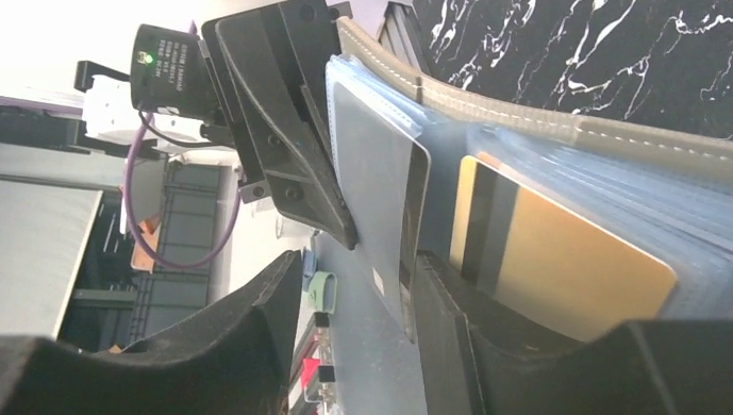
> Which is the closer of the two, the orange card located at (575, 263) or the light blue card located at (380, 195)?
The orange card.
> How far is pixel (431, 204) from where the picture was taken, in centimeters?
Approx. 13.3cm.
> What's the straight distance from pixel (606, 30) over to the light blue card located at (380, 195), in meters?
Approx. 0.271m.
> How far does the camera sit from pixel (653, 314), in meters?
Approx. 0.091m.
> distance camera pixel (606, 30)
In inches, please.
Approx. 12.9in.
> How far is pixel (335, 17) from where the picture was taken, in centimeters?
Approx. 23.0cm.
